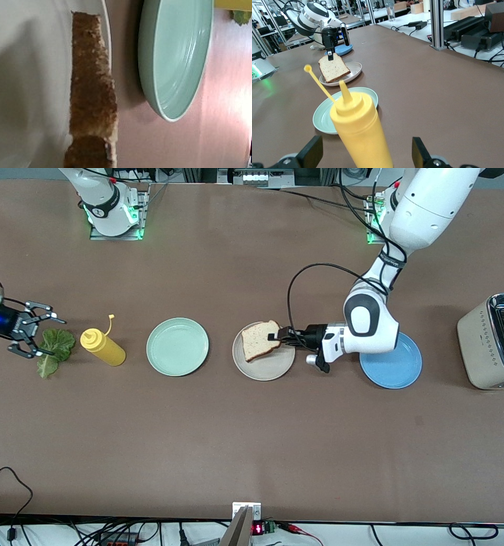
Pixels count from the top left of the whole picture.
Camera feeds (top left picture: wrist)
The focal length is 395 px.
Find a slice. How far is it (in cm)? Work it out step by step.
Pixel: (91, 108)
Opposite edges: (66, 151), (115, 152)
Size in the image = √((115 - 66)² + (152 - 151)²) = 49 px
Real size ≈ 1.6 cm
Distance = focal length × real size / size in the image = 395 × 1.6 / 49 = 12.9 cm
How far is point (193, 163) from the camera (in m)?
0.667
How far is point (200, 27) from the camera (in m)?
0.530
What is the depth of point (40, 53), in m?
0.234
